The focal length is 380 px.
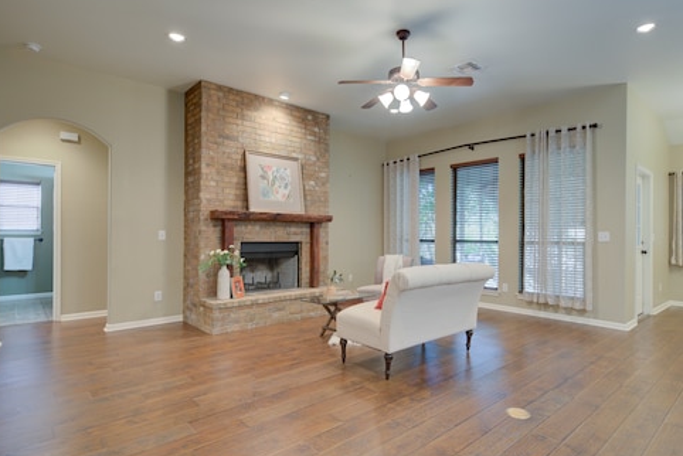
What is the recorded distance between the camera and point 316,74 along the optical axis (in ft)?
14.7

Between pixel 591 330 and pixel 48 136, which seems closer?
pixel 591 330

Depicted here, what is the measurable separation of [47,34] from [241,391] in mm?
3776

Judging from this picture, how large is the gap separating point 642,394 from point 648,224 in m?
3.85

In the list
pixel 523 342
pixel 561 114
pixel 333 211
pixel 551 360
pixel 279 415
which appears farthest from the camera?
pixel 333 211

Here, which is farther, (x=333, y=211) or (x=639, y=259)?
(x=333, y=211)

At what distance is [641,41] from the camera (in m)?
3.42

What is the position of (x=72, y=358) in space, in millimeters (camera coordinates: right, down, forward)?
(-2459, 1211, 3665)

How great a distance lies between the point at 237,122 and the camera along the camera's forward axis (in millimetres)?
5056

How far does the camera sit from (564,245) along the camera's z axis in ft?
15.9

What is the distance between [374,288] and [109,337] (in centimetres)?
318

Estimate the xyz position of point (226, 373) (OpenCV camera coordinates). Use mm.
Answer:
(-947, 1212, 3213)

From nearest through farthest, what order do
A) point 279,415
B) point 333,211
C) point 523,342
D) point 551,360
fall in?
point 279,415, point 551,360, point 523,342, point 333,211

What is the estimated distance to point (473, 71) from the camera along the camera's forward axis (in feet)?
13.8

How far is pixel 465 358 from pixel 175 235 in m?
3.91

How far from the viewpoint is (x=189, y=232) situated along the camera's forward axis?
5082mm

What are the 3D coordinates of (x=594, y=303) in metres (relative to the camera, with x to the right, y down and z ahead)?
(3.28, 0.98, 4.61)

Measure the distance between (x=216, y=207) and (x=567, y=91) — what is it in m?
4.78

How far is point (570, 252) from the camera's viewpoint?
4.81 meters

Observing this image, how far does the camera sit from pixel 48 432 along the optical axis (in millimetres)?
2326

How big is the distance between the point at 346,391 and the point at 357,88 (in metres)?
3.67

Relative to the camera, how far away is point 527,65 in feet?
13.3

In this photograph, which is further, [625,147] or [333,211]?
[333,211]
